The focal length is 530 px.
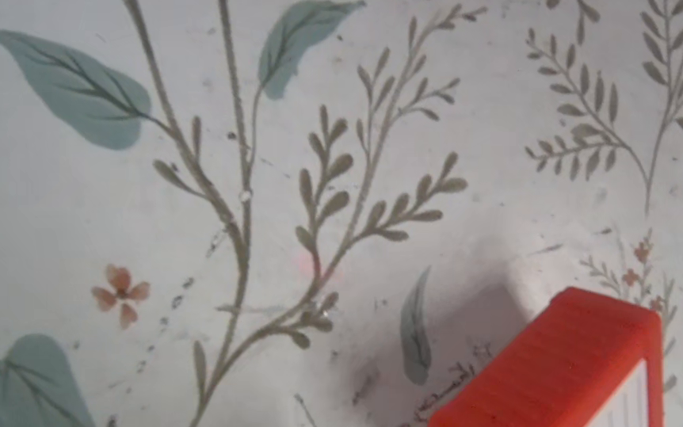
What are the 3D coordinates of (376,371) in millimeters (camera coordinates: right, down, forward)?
(8, 34, 117)

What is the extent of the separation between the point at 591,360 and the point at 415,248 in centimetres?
4.3

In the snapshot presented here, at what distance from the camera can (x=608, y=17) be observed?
131mm

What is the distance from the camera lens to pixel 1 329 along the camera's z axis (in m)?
0.104

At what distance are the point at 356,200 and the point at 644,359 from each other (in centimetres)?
6.3

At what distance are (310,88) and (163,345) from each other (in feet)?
0.195

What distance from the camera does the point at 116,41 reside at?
0.361ft

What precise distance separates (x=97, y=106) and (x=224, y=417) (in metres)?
0.065

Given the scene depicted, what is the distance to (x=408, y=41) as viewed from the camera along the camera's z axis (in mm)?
121

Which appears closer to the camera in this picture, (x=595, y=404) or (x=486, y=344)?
(x=595, y=404)

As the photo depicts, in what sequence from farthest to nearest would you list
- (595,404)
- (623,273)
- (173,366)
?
(623,273) → (173,366) → (595,404)

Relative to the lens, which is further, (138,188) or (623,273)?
(623,273)

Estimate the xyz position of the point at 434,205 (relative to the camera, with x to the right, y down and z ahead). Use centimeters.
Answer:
(2.1, -0.1, 12.1)

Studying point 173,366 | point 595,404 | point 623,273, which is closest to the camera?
point 595,404

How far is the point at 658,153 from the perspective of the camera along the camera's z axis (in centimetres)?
13.2

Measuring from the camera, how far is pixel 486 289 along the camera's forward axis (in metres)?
0.123

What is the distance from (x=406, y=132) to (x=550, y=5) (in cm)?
4.5

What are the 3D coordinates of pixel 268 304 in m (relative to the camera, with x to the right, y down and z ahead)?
(-0.016, 0.019, 0.113)

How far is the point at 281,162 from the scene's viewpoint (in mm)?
115

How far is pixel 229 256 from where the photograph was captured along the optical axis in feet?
0.368

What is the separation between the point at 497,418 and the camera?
88 mm

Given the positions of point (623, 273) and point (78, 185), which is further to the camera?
point (623, 273)
